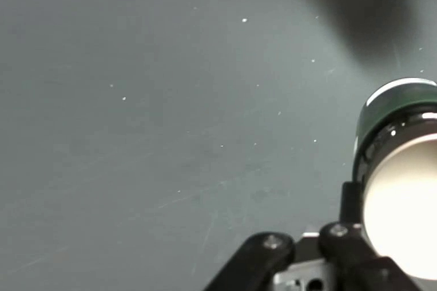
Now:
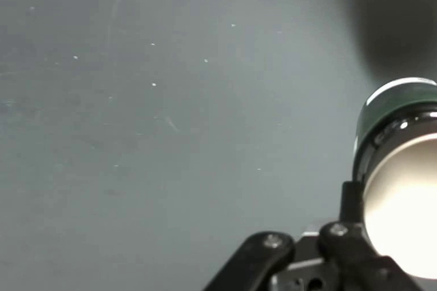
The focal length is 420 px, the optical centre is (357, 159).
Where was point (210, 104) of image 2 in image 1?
hidden
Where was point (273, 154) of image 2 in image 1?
out of view
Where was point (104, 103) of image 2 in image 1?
[337, 165]
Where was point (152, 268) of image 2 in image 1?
hidden
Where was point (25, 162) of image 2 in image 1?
[280, 225]
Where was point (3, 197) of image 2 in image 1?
hidden
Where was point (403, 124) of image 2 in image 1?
moved
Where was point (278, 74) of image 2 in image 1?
out of view
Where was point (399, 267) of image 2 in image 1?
on the gripper
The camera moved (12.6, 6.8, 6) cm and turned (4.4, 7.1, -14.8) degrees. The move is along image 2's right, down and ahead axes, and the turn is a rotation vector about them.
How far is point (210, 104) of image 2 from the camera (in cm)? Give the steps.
Same point in image 1: hidden, so can't triangulate
Depth by eye ≈ 33.4 cm
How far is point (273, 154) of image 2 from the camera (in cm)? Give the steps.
Same point in image 1: out of view, so can't triangulate
Depth by eye ≈ 35.6 cm
